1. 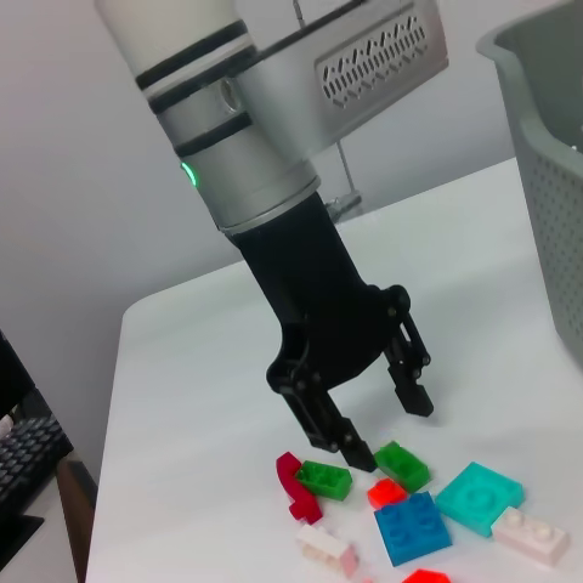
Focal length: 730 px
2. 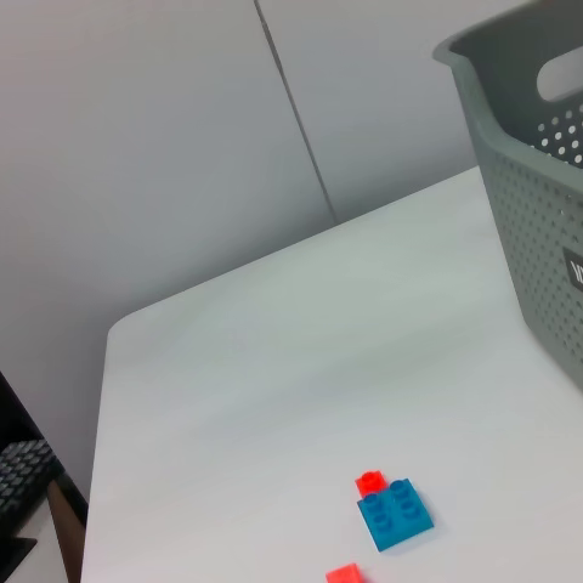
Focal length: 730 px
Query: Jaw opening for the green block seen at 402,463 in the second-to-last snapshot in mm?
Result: 18 mm
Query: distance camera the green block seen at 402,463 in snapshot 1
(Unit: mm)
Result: 411 mm
